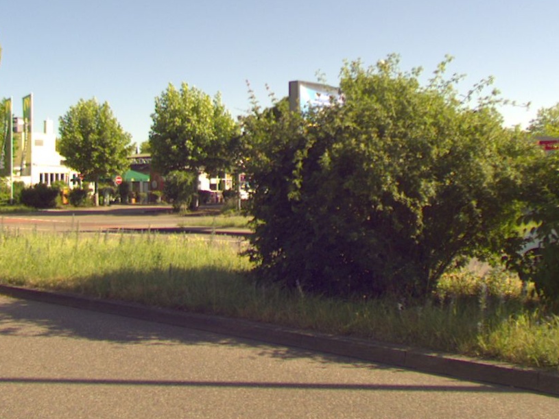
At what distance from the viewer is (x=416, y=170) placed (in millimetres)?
6725

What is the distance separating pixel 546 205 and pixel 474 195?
48.1 inches

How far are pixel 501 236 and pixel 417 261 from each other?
106cm

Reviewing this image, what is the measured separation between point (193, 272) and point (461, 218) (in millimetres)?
3584

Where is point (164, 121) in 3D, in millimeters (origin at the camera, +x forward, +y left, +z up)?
(43677, 7489, 5590)

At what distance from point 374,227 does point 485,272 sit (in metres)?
2.15

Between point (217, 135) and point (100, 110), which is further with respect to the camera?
point (100, 110)

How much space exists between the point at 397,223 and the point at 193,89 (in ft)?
127

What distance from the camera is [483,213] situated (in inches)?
282

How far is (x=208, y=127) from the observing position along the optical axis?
4303 centimetres

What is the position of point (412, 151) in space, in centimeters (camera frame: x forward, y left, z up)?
(677, -128, 55)

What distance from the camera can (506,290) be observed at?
796cm

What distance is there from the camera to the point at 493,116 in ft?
21.5

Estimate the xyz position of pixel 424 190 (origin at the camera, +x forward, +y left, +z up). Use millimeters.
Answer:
(6329, -1304, 175)

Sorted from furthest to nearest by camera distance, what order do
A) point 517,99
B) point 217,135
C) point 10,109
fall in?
point 10,109
point 217,135
point 517,99

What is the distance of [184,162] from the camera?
1690 inches

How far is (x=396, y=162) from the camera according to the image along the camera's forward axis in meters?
6.47

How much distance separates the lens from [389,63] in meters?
7.10

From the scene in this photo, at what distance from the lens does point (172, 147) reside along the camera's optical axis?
4195 cm

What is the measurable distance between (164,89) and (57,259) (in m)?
35.2

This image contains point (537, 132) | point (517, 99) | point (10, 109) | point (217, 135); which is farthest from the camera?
point (10, 109)

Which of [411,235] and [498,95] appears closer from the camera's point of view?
[498,95]

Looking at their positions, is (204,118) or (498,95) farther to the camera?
(204,118)
